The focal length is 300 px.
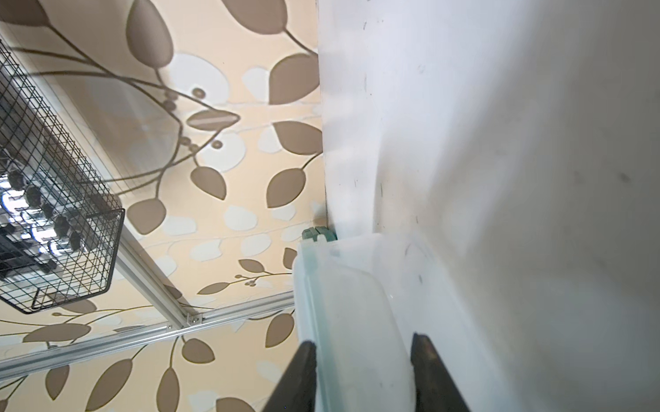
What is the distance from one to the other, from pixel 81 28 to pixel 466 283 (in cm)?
49.4

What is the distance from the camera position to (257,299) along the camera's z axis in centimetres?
92.9

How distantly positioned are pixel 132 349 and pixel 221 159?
68.4 centimetres

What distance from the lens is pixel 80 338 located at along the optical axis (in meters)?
0.89

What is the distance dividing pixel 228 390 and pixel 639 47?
3.186ft

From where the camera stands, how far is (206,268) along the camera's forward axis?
76.7 centimetres

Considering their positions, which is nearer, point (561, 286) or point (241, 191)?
point (561, 286)

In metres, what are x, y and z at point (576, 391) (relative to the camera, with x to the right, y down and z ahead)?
(0.066, 0.046, 0.075)

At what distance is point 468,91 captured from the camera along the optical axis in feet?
0.32

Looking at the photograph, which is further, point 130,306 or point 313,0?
point 130,306

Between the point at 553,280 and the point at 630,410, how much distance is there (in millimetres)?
28

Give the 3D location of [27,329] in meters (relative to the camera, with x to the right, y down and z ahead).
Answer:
(-0.719, 0.273, 0.810)

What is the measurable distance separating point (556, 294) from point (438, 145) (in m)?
0.07

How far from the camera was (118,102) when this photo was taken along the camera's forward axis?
0.45m

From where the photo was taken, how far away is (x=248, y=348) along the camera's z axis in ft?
2.92

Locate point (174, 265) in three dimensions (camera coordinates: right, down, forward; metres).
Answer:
(-0.353, 0.124, 0.734)

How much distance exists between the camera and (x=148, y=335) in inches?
35.96

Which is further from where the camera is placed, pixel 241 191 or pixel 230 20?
pixel 241 191

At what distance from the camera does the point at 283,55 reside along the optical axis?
1.412 feet

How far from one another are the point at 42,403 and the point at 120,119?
31.86 inches

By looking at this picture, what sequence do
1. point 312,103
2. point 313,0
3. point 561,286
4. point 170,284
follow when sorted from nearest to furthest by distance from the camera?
point 561,286 < point 313,0 < point 312,103 < point 170,284

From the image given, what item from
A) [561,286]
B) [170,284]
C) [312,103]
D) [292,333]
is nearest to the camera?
[561,286]

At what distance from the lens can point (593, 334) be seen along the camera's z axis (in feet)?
0.22
